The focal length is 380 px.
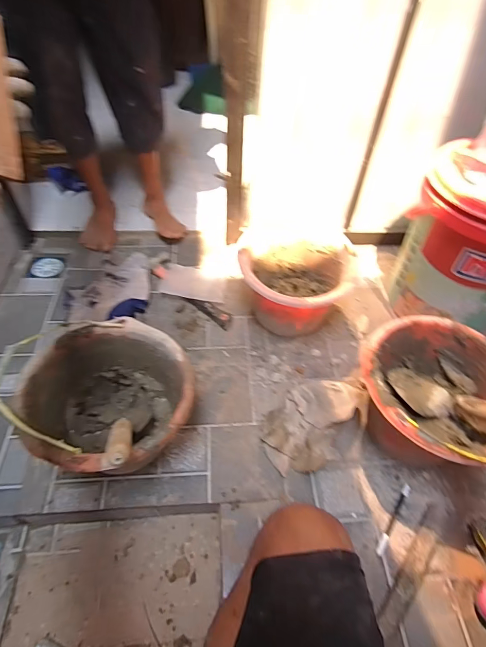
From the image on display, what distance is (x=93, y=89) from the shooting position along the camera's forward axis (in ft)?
3.392

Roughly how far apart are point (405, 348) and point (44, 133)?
106.1cm

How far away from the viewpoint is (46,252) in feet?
3.765

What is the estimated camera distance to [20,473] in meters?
0.742

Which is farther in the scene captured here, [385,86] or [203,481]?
[385,86]

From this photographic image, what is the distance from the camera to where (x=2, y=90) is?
43.4 centimetres

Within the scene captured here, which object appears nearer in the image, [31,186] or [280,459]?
[280,459]

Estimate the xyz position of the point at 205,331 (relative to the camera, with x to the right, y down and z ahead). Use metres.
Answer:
(-0.095, 0.022, 0.970)

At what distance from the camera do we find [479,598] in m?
0.633

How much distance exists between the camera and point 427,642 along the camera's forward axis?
611 millimetres

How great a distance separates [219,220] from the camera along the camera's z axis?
126.4cm

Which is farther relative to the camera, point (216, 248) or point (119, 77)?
point (216, 248)

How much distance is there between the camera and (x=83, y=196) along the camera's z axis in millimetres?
1265

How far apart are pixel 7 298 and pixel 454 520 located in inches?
45.43

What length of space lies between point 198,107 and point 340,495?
167.1 cm

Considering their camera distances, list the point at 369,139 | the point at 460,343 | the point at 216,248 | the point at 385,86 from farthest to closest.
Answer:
the point at 216,248, the point at 369,139, the point at 385,86, the point at 460,343

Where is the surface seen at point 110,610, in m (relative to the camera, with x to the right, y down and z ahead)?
(-0.239, 0.519, 0.688)

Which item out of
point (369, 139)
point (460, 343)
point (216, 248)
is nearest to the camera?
point (460, 343)

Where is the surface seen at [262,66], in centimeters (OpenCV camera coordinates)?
(4.5, -59.7, 88.3)

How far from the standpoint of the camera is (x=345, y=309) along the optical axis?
104.6 cm

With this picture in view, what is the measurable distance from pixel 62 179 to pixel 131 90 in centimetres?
47.2

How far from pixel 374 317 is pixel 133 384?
0.655m

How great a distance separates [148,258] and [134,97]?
42.0 centimetres
